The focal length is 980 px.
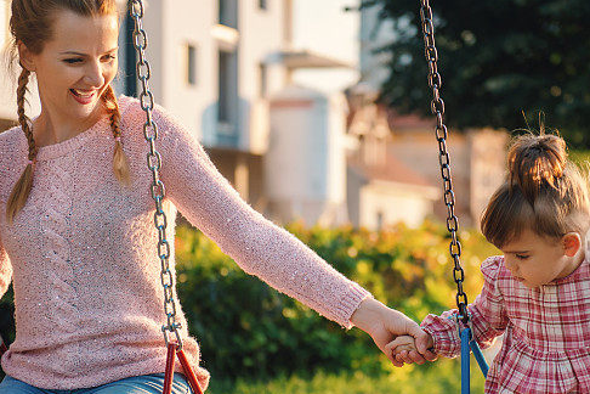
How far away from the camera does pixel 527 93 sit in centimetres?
1160

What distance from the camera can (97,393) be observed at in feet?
8.15

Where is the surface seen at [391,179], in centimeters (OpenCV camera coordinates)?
(329, -60, 3317)

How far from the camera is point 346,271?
7698 millimetres

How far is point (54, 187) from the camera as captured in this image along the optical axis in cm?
267

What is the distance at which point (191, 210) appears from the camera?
272 centimetres

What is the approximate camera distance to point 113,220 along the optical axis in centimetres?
261

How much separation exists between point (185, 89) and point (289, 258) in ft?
63.7

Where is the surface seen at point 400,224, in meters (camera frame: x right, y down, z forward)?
(0.94, 0.24, 8.70)

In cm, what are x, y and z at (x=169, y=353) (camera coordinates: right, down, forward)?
(-31, 39, 246)

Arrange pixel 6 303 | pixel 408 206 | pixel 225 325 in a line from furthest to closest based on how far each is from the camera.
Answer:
pixel 408 206 → pixel 225 325 → pixel 6 303

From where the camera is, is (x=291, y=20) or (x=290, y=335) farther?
(x=291, y=20)

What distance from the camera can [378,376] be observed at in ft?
25.3

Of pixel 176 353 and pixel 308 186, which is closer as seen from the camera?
pixel 176 353

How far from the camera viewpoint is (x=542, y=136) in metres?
2.78

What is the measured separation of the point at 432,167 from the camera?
3899cm

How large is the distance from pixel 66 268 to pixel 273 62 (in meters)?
23.4

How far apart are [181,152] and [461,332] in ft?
3.04

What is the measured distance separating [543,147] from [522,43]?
8.99m

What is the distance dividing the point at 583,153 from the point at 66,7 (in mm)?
17548

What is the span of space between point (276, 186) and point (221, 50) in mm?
3754

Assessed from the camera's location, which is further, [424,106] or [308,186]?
[308,186]

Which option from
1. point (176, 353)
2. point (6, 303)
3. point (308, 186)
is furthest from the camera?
point (308, 186)
